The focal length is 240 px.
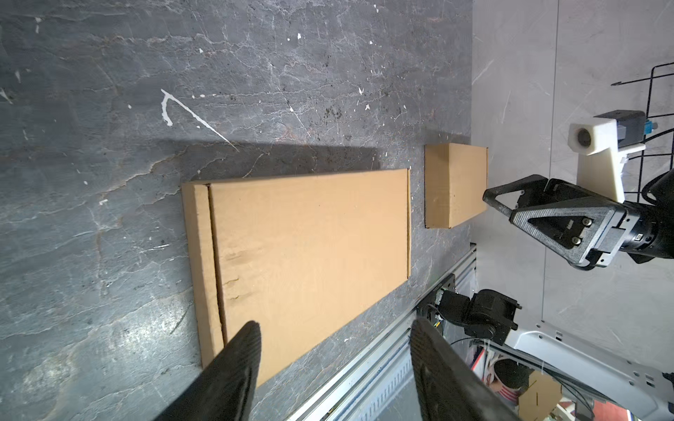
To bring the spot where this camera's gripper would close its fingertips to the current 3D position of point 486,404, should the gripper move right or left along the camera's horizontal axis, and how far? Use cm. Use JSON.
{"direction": "right", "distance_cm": 3.5}

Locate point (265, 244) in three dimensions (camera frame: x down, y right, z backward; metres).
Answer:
(0.034, -0.058, -0.192)

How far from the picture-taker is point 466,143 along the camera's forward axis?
2.217ft

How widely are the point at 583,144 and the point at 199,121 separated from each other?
0.388 metres

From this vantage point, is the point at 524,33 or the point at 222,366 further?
the point at 524,33

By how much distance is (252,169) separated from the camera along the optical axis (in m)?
0.234

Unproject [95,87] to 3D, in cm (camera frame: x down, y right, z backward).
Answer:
(-6.9, -16.0, -15.6)

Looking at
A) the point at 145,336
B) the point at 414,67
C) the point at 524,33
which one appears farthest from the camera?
the point at 524,33

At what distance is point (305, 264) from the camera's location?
222 mm

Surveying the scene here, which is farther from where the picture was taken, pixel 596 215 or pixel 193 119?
pixel 596 215

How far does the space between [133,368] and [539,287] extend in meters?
0.911

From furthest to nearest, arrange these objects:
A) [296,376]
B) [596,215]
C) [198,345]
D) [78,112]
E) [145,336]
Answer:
[296,376]
[596,215]
[198,345]
[145,336]
[78,112]

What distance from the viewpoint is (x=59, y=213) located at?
148 millimetres

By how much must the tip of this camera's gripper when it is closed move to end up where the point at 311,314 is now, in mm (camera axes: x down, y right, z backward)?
(55, -24, -137)

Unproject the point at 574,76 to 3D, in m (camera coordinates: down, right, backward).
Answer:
(-0.283, 0.586, -0.581)

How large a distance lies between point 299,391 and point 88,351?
217 mm

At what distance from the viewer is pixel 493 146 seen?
0.715m

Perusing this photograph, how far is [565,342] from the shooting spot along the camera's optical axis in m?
0.405

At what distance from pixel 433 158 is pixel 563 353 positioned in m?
0.386

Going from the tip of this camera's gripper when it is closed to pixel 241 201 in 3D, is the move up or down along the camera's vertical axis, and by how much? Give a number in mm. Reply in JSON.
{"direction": "up", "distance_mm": 50}

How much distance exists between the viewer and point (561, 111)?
1.987 ft

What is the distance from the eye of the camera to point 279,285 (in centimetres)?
20.3

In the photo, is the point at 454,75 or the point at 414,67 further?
the point at 454,75

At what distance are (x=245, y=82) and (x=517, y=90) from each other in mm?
756

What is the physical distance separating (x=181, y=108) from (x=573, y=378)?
2.422 ft

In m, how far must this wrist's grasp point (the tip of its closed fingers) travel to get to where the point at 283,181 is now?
0.132

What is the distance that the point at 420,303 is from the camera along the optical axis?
1.671 ft
